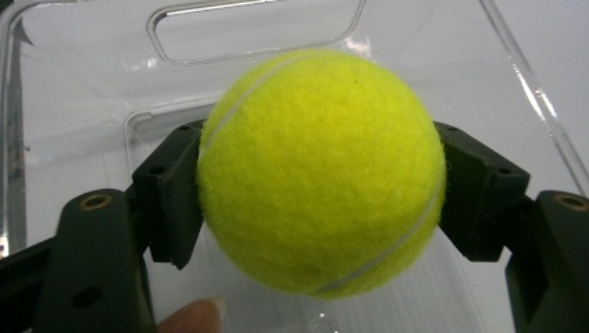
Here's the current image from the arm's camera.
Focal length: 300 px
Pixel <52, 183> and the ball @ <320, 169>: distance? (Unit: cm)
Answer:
15.3 cm
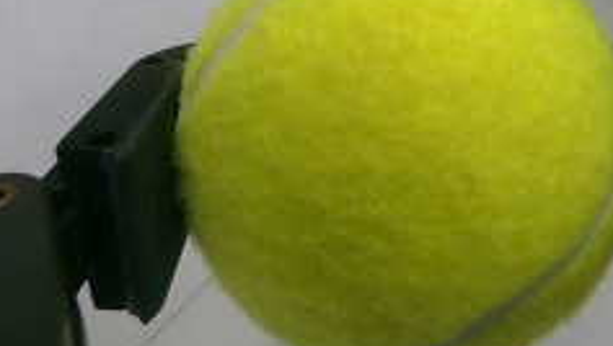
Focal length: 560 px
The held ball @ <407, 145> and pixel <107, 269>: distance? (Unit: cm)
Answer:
4.7 cm
